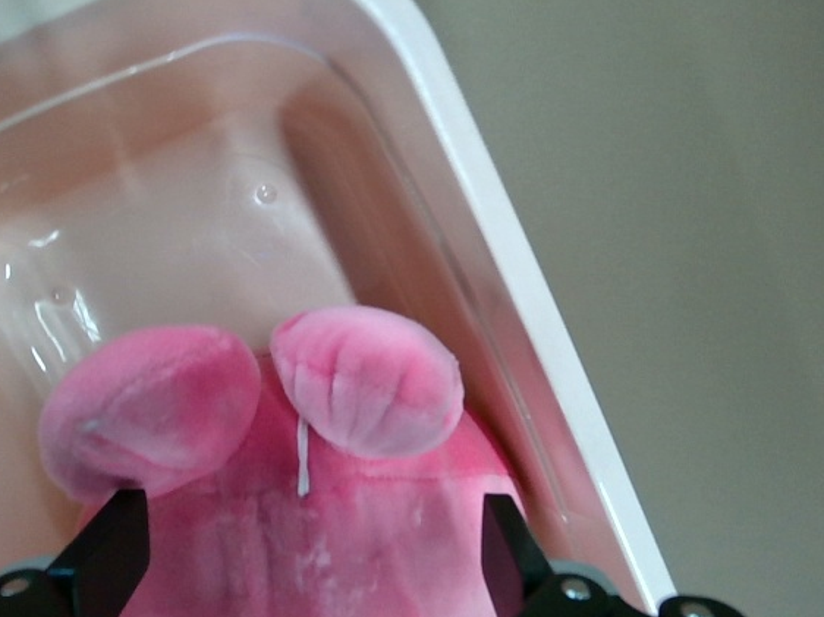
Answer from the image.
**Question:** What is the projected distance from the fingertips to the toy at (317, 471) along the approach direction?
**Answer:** Approximately 16 millimetres.

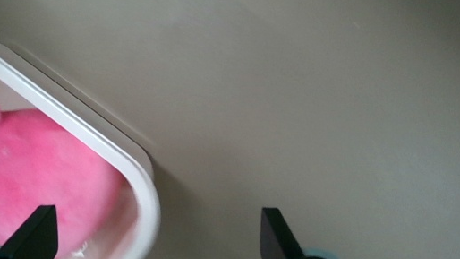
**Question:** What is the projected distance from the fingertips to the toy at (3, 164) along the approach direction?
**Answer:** Approximately 143 millimetres.

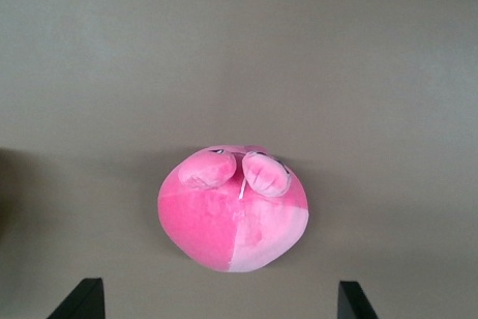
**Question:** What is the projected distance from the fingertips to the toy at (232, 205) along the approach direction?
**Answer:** Approximately 267 millimetres.

